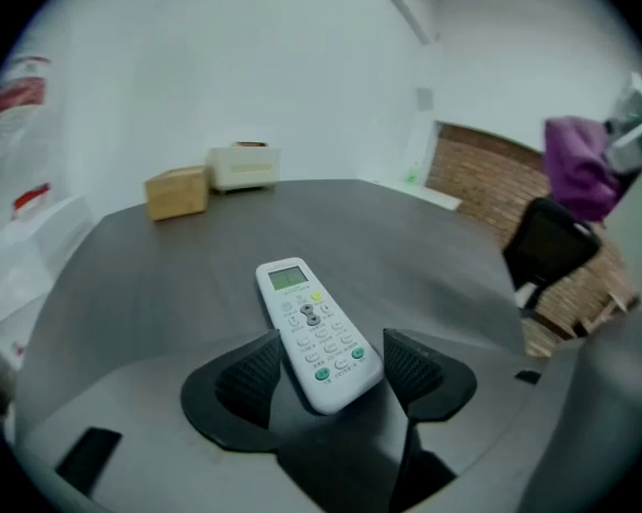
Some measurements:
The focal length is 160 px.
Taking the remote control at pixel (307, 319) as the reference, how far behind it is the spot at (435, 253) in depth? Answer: Roughly 156 millimeters farther from the camera.
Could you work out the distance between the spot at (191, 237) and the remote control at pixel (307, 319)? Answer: It comes to 238 millimeters.
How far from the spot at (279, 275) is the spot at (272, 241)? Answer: 126 millimeters
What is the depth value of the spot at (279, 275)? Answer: The depth is 120 millimeters.
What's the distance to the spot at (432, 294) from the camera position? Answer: Estimated at 168 millimeters.
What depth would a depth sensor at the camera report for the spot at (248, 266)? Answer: Its depth is about 183 millimeters.
